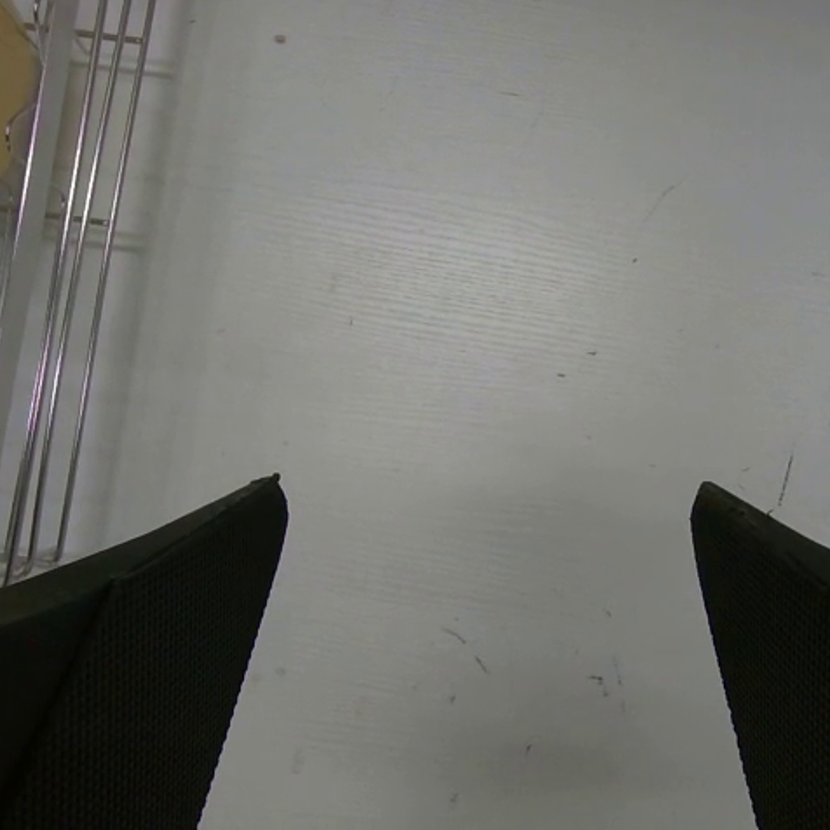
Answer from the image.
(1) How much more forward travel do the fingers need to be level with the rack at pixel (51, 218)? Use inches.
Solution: 10.5
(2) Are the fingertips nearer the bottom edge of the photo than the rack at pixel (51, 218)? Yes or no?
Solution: Yes
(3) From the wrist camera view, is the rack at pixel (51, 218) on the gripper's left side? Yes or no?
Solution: Yes
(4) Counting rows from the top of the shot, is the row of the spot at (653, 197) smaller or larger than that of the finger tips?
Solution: Smaller
